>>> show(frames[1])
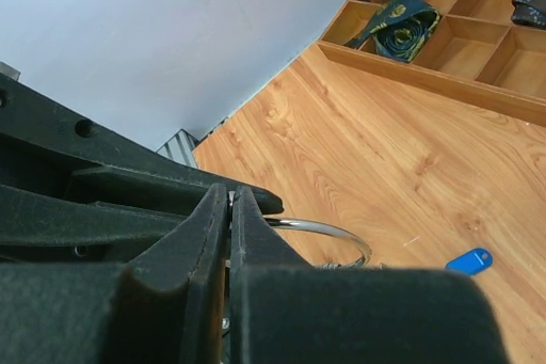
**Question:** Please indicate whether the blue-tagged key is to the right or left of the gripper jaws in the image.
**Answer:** Right.

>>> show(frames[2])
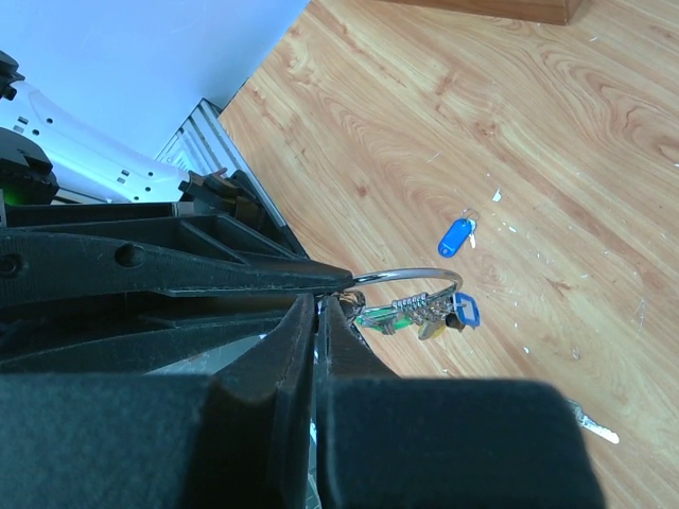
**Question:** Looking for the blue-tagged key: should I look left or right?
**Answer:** Right.

